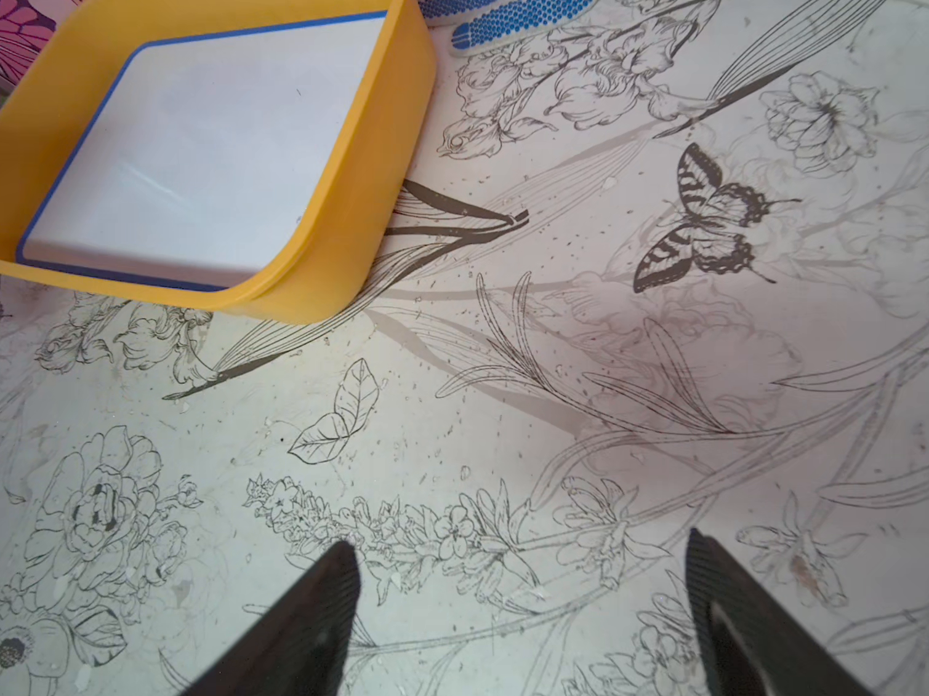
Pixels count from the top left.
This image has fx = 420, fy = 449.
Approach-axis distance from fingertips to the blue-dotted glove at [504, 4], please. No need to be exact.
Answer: 31 centimeters
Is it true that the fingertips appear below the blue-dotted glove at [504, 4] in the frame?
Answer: yes
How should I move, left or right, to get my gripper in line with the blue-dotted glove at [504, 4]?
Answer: left
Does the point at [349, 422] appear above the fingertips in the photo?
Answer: yes
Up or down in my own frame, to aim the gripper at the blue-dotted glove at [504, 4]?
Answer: up
